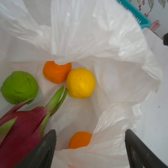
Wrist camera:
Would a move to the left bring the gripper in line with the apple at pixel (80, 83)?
Yes
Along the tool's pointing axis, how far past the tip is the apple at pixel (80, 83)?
Approximately 131 mm
